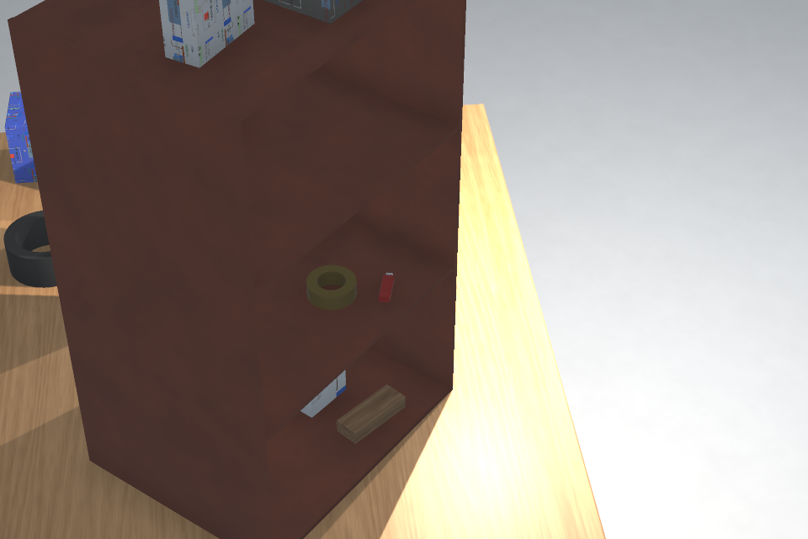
the plug at pixel x=386, y=287 depth (from camera)	5.4 ft
d(the block at pixel x=370, y=413, the point at x=782, y=34)	7.6 ft
depth reading for the block at pixel x=370, y=413	5.8 ft
measured depth of the point at x=188, y=33	4.2 ft
